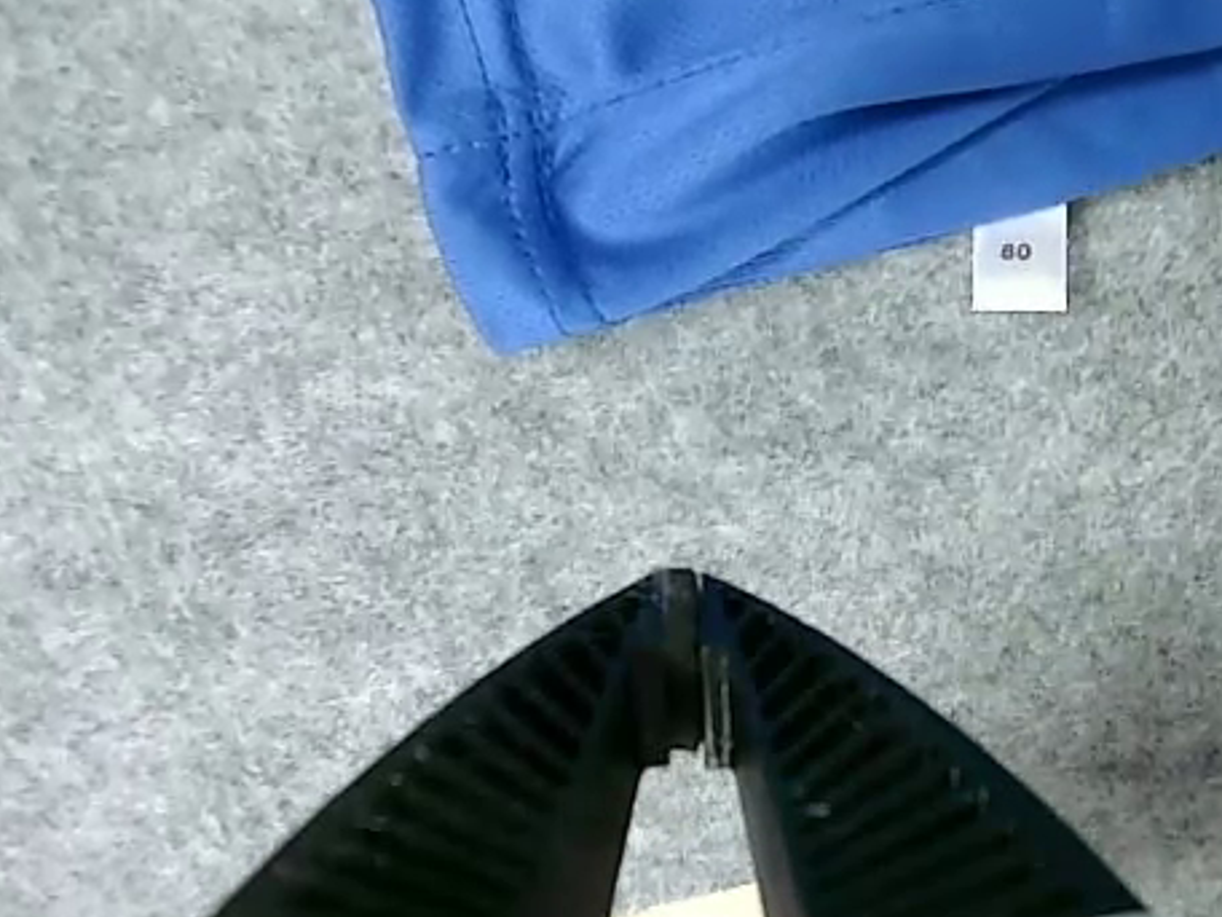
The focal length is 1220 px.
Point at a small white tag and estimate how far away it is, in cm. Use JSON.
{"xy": [1019, 253], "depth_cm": 19.0}
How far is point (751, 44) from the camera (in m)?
0.178
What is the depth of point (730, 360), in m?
0.197
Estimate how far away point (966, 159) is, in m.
0.178
